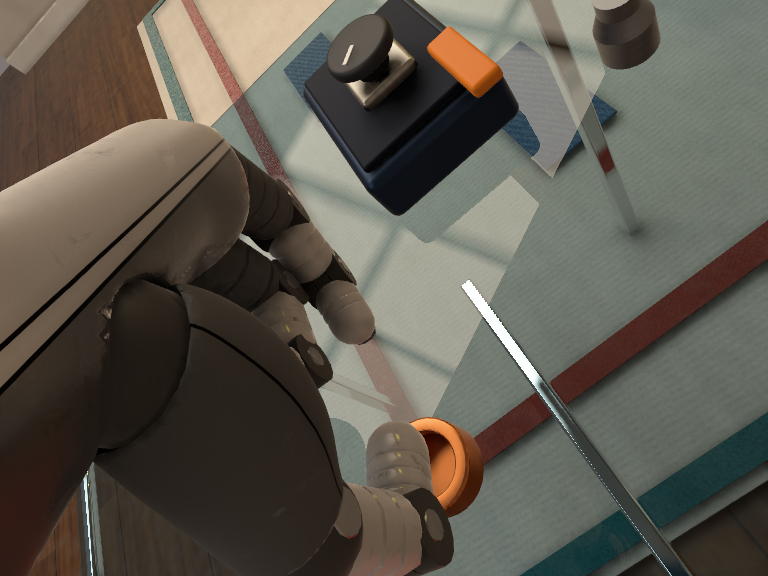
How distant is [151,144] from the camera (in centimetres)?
13.1

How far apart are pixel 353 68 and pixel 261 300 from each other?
0.213 m

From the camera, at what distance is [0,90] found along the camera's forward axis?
386.6 cm

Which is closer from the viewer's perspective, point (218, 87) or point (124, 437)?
point (124, 437)

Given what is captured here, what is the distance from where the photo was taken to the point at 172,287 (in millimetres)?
113

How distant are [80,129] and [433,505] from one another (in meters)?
3.143

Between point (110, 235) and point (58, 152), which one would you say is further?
point (58, 152)

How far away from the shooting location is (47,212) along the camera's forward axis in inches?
3.72

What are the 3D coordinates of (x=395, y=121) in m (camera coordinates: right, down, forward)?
(0.008, -0.111, 0.372)

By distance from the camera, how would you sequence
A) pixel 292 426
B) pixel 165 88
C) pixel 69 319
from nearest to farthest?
pixel 69 319 < pixel 292 426 < pixel 165 88

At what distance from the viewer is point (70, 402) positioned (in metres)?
0.081

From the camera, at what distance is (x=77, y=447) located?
0.084 metres

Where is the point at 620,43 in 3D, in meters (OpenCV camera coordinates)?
(0.142, -0.147, 0.335)

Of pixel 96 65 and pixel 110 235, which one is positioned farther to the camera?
pixel 96 65

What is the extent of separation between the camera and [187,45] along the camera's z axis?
2.434 meters

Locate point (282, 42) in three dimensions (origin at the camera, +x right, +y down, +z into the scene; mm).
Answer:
(-366, -885, 2003)

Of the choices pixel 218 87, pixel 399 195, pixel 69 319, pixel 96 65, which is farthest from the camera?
pixel 96 65

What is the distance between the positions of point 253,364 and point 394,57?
0.330 m

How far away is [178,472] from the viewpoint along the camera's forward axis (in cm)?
10.1

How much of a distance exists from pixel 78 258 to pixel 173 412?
0.100 ft

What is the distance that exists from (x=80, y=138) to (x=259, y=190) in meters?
3.016

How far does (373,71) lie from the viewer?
1.257 feet

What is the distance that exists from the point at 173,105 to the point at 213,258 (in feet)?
7.803
